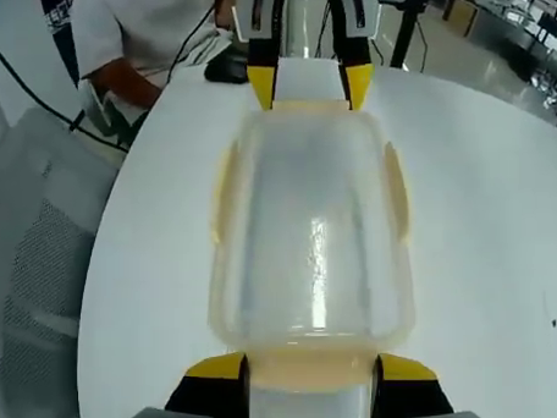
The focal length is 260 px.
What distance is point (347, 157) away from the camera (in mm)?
216

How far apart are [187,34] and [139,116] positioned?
300mm

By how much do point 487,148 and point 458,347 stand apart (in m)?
0.32

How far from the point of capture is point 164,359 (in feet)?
0.62

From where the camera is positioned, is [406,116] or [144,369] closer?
[144,369]

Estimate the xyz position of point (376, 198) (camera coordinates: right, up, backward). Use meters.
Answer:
(0.080, 0.009, -0.201)

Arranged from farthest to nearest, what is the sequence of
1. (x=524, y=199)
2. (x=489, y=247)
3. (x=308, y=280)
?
(x=524, y=199) → (x=489, y=247) → (x=308, y=280)

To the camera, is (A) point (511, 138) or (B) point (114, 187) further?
(A) point (511, 138)

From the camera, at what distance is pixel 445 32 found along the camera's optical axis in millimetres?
2335

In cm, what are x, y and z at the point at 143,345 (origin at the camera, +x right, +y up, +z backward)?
(-13.3, -12.5, -19.7)

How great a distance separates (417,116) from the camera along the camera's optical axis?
1.117 feet

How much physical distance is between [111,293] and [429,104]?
0.53 m

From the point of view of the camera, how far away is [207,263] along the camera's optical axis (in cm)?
23.7

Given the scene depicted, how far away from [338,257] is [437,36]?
3562mm

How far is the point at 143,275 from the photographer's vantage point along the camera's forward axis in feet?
0.76

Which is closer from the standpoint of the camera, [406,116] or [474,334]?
[474,334]

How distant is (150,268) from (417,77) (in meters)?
0.54

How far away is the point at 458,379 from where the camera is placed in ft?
0.52

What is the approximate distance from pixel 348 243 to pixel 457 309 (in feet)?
0.47

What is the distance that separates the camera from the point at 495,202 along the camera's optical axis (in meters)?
0.26

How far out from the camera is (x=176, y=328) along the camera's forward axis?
8.09 inches

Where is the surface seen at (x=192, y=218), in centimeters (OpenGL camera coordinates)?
(-9.2, -0.9, -26.3)

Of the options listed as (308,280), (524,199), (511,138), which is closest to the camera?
(308,280)
